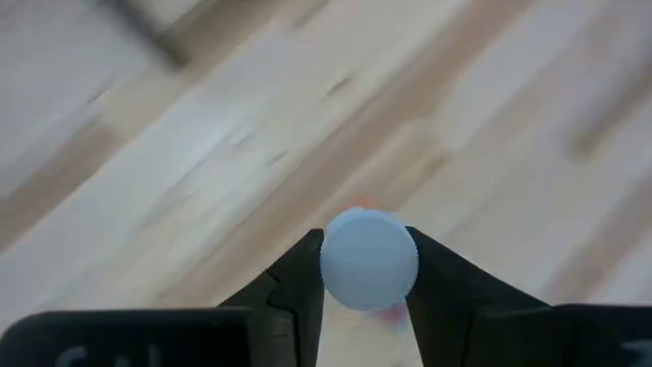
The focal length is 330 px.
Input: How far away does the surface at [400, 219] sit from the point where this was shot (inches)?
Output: 10.4
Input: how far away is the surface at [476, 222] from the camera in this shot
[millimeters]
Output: 271
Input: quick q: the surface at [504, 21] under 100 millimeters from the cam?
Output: No
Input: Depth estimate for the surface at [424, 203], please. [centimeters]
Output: 26.6
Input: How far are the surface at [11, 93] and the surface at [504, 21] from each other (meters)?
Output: 0.380
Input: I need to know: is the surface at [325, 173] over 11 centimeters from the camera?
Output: Yes
